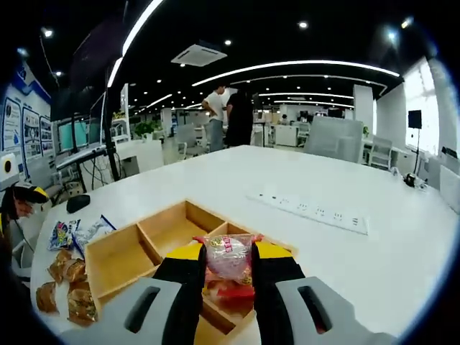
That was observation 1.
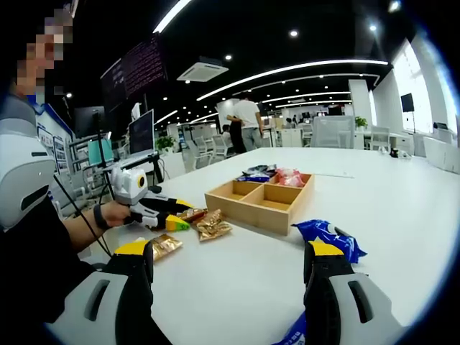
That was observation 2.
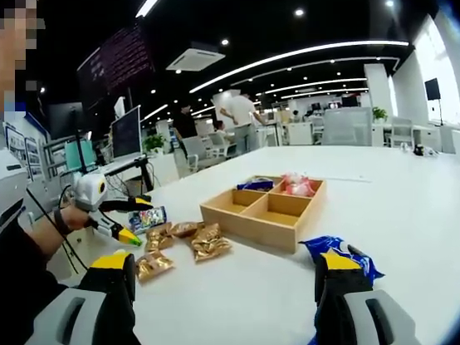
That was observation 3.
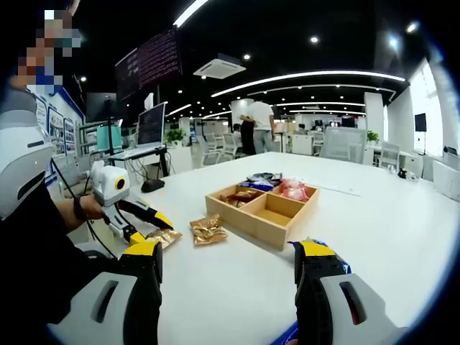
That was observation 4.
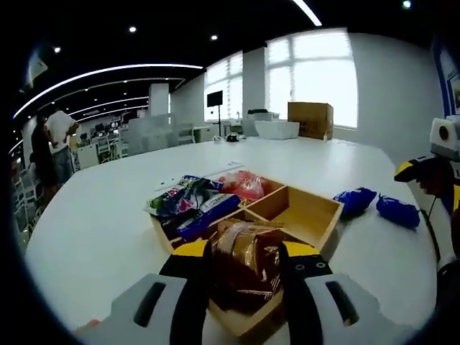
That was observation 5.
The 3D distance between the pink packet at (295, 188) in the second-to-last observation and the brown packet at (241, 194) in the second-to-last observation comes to 13.1 cm.
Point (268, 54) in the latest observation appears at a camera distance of 239.6 cm.
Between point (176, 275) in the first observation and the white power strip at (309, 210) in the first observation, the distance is 30.1 cm.
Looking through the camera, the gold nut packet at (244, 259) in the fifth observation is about 9.1 cm away.
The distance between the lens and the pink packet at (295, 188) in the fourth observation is 33.6 cm.
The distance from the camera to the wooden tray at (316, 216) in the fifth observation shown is 21.0 cm.
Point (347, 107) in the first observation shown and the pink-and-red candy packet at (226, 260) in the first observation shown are 692.0 cm apart.
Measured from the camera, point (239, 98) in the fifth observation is 330.2 cm away.
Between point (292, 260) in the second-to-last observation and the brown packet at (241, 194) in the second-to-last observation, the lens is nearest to point (292, 260) in the second-to-last observation.
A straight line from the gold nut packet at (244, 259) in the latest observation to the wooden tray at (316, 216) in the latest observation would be 16.6 cm long.
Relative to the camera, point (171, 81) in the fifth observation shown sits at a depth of 475.2 cm.
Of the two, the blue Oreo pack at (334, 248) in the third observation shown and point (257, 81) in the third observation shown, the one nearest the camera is the blue Oreo pack at (334, 248) in the third observation shown.
